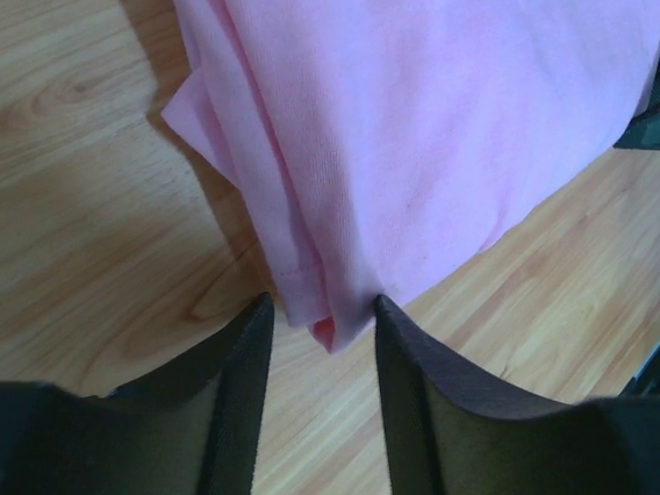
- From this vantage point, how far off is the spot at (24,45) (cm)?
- 9.4 centimetres.
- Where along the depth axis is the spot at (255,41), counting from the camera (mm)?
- 103 millimetres.
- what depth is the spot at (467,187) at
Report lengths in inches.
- 5.7 inches.
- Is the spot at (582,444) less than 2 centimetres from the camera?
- Nope.
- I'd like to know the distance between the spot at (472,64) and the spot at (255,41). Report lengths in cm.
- 6.9 centimetres.
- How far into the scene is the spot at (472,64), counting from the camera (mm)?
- 137 millimetres.
